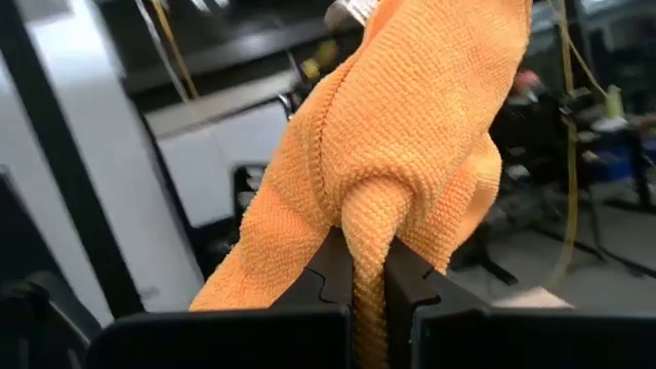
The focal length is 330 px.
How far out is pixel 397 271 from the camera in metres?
0.075

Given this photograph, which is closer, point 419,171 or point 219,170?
point 419,171

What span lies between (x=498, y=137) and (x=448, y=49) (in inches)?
93.25

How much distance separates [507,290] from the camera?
224.8 cm

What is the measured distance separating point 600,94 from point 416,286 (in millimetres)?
3414

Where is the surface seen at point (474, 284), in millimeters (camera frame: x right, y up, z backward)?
(1013, -724, -2435)

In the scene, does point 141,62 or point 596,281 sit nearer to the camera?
point 596,281

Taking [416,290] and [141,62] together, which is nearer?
[416,290]

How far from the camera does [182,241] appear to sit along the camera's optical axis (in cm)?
310.3

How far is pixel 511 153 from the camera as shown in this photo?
2.214 meters

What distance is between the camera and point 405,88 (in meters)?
0.097

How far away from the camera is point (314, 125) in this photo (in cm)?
10.5

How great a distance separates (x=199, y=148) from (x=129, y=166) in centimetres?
60.6

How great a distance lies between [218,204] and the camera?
3.261 metres

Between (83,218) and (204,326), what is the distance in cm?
53.2

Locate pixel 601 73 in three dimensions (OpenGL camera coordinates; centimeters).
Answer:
(229.8, 97.1, -286.5)

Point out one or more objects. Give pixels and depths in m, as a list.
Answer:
- orange towel (371, 221): 0.087 m

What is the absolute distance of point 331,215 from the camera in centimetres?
10.4
